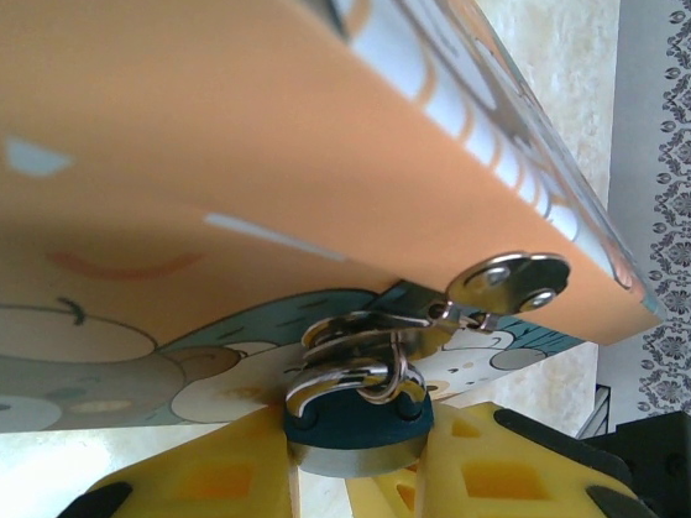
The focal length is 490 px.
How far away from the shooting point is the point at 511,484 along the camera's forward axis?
0.072 metres

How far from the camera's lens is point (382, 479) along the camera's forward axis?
11.6cm

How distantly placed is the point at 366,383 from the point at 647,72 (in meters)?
0.640

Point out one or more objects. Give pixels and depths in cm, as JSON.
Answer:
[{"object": "orange cartoon box", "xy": [189, 141], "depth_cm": 3.4}, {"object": "tiny padlock", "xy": [359, 425], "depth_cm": 7.6}, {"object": "silvery shackle", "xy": [343, 380], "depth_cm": 6.9}]

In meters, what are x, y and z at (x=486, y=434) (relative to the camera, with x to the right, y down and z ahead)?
(0.023, 0.029, 0.080)

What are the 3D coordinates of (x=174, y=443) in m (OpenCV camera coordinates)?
(-0.059, 0.064, 0.169)

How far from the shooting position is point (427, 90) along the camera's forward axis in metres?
0.036

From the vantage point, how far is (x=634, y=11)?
0.550 m

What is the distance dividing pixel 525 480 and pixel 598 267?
3.3 cm

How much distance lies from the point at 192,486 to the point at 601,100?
54.6 centimetres

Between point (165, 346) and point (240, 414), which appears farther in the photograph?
point (240, 414)

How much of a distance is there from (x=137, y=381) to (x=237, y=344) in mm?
17

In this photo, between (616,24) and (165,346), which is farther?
(616,24)

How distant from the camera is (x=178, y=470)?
0.070 meters

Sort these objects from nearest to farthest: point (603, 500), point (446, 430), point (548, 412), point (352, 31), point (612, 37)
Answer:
point (352, 31) < point (603, 500) < point (446, 430) < point (548, 412) < point (612, 37)

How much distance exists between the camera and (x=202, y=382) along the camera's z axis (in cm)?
7.7

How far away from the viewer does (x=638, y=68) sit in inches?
21.95

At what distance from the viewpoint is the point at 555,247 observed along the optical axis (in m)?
0.056
